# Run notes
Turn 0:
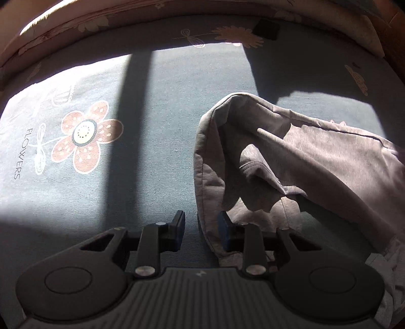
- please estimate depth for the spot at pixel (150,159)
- Roughly 11.4 inches from the viewpoint.
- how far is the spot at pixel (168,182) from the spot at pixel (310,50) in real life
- Roughly 22.2 inches in a straight line.
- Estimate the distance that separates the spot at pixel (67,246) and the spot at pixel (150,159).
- The distance is about 8.1 inches.
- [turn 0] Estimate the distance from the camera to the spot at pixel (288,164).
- 10.4 inches, roughly.
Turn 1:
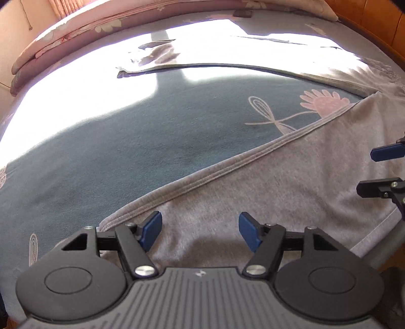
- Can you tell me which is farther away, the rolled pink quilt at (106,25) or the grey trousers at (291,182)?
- I think the rolled pink quilt.
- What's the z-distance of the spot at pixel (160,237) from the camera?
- Close to 7.6 inches.
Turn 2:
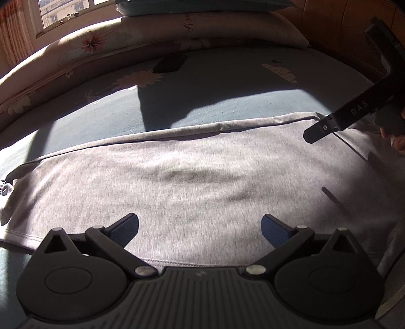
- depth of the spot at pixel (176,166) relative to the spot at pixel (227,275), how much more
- Roughly 7.2 inches.
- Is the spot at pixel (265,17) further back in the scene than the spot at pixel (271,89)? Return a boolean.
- True
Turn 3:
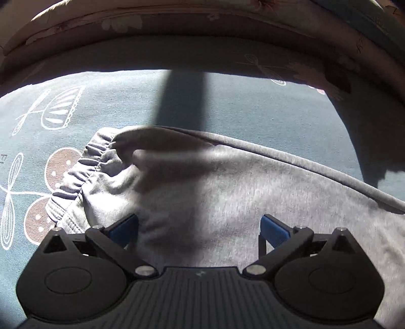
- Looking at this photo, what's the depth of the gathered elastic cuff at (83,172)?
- Roughly 6.2 inches.
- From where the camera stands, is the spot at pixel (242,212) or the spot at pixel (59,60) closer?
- The spot at pixel (242,212) is nearer the lens.
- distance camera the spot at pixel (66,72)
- The camera is 11.6 inches from the spot at pixel (66,72).
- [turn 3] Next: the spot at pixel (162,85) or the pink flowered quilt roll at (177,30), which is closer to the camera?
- The spot at pixel (162,85) is closer to the camera.
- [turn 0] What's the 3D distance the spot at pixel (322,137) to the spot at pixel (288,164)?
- Looks like 4.6 inches.
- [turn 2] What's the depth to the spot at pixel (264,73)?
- The spot at pixel (264,73) sits about 16.8 inches away.
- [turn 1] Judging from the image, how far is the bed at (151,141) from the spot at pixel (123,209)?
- roughly 4.1 inches
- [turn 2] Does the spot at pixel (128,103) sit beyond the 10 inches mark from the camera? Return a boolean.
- True
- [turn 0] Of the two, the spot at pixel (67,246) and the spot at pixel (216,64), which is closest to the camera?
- The spot at pixel (67,246).
